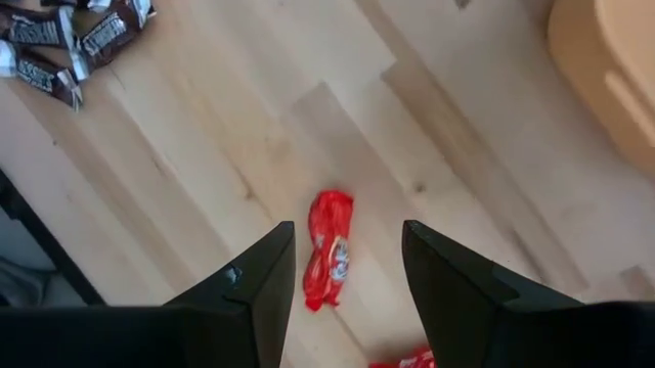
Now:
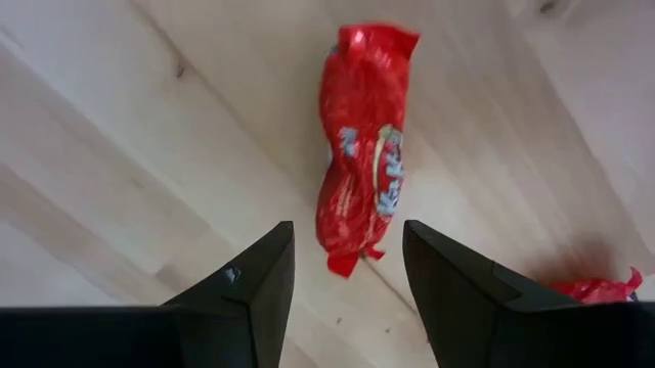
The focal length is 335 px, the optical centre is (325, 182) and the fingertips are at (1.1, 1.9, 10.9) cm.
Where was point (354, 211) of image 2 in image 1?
[320, 276]
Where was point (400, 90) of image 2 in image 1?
[345, 221]
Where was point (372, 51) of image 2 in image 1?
[331, 203]
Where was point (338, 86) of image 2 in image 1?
[316, 215]
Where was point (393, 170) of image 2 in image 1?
[340, 257]
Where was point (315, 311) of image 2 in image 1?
[301, 339]
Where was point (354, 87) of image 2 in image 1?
[323, 217]
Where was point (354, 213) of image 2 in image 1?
[320, 277]
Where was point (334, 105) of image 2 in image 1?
[314, 224]
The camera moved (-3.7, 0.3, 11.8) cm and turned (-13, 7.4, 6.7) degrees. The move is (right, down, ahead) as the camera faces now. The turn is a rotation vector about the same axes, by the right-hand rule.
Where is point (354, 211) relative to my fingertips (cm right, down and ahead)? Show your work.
Match in image 1: (320, 276)
Lens distortion: small
Without the rotation = (320, 276) rotated by (13, -7.4, -6.7) degrees = (284, 201)
Parallax in x = 284 - 354 = -70 px
Pixels from centre = 284 - 325 = -41 px
Depth = (focal length × move right - pixels from centre × move ahead) / parallax = (335 × (-3.7) - (-41) × 11.8) / (-70) = (-1239.5 - (-483.8)) / (-70) = -755.7 / (-70) = 10.8 cm
Right of the camera = (x - centre x) × depth / focal length = (354 - 325) × 10.8 / 335 = 0.9 cm
Down from the camera = (y - centre y) × depth / focal length = (211 - 182) × 10.8 / 335 = 0.9 cm
From the fingertips = (right, down, depth) - fingertips = (0.9, 0.9, 10.8) - (1.1, 1.9, 10.9) = (-0.2, -1.0, -0.1) cm
Between the fingers? yes
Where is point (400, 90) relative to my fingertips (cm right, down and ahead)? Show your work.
Match in image 1: (345, 221)
Lens distortion: small
Without the rotation = (345, 221) rotated by (13, -7.4, -6.7) degrees = (302, 145)
Parallax in x = 302 - 400 = -98 px
Pixels from centre = 302 - 325 = -23 px
Depth = (focal length × move right - pixels from centre × move ahead) / parallax = (335 × (-3.7) - (-23) × 11.8) / (-98) = (-1239.5 - (-271.4)) / (-98) = -968.1 / (-98) = 9.9 cm
Right of the camera = (x - centre x) × depth / focal length = (400 - 325) × 9.9 / 335 = 2.2 cm
Down from the camera = (y - centre y) × depth / focal length = (90 - 182) × 9.9 / 335 = -2.7 cm
From the fingertips = (right, down, depth) - fingertips = (2.2, -2.7, 9.9) - (1.1, 1.9, 10.9) = (1.1, -4.6, -1.0) cm
Between the fingers? no
